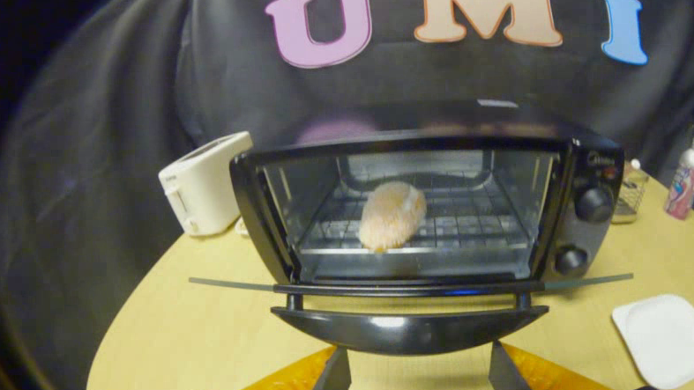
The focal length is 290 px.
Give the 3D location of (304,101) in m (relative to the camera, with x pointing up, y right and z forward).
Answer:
(0.279, -0.122, 0.719)

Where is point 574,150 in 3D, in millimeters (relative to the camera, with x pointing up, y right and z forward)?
(47, 162, 163)

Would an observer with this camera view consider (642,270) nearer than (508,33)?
Yes

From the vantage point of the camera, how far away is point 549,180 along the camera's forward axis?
0.626 ft

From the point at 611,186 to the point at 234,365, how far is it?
1.391 ft

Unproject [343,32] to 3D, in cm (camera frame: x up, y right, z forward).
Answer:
(45.3, -4.2, 59.6)

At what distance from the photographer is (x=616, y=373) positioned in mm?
124

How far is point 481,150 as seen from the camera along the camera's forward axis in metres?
0.189

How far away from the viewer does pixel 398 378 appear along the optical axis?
208mm

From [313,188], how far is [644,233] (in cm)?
52.0

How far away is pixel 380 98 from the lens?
0.664 m

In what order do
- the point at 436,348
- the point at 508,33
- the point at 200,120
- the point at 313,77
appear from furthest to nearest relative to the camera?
the point at 200,120 > the point at 313,77 > the point at 508,33 > the point at 436,348

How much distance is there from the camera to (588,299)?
0.222 meters

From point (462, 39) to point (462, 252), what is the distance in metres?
0.560

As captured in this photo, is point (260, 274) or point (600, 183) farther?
point (260, 274)

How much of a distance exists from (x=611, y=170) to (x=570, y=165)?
40mm

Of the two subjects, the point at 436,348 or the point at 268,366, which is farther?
the point at 268,366

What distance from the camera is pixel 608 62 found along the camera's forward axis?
0.412m

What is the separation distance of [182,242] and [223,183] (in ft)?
0.585

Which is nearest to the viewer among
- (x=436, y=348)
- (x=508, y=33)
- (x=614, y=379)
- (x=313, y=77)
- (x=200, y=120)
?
(x=436, y=348)

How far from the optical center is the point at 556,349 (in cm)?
18.3

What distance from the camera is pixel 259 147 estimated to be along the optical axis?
0.244 meters

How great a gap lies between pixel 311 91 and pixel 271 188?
1.725 ft
